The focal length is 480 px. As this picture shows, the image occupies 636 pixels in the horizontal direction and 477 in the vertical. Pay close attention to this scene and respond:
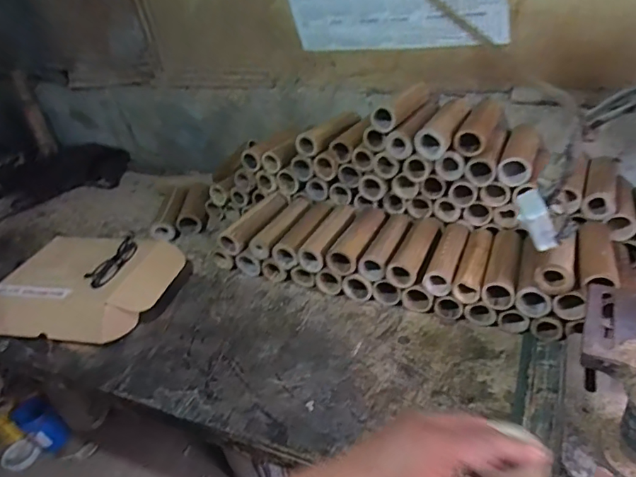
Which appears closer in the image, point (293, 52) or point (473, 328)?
point (473, 328)

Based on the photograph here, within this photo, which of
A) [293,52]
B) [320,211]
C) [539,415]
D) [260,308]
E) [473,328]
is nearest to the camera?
[539,415]

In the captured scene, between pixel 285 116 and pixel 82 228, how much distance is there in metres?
0.59

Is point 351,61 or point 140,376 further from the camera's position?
point 351,61

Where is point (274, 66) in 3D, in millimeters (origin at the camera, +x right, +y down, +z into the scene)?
(-108, -432, 1213)

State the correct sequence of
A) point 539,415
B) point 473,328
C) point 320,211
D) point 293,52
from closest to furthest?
point 539,415, point 473,328, point 320,211, point 293,52

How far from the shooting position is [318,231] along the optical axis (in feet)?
3.09

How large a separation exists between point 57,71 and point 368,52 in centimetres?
99.6

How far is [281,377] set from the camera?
0.77m

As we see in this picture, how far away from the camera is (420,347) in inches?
30.53

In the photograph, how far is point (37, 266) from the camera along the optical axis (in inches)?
39.38

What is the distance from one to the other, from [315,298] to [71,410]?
34.63 inches

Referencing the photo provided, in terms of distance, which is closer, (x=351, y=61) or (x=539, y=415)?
(x=539, y=415)

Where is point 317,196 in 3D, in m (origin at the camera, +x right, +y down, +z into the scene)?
(0.000, -0.094, 1.064)

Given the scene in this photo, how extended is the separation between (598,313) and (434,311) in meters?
0.29

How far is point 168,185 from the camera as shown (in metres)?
1.30

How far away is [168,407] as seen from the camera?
75.7 centimetres

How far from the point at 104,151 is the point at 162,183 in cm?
26.3

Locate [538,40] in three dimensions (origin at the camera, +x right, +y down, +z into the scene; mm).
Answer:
(402, -362, 840)

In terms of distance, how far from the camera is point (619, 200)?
0.79 m

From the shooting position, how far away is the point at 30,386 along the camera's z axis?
135.1 centimetres

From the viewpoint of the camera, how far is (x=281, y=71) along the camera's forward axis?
3.984 feet

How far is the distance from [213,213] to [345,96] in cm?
43.0
